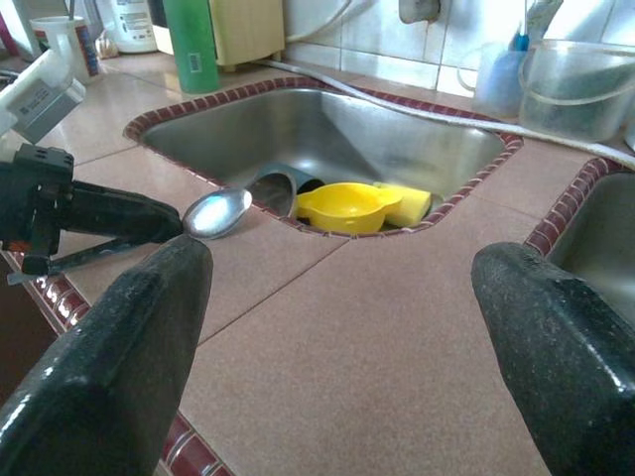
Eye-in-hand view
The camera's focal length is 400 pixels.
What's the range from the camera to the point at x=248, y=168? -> It's 67.5 centimetres away.
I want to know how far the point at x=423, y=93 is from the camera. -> The point at x=423, y=93 sits about 60.1 centimetres away.
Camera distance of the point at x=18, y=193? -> About 22.2 centimetres from the camera.
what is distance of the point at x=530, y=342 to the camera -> Roughly 7.4 centimetres.
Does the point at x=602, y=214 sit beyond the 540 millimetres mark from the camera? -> No.
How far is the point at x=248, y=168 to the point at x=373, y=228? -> It's about 27.4 centimetres.
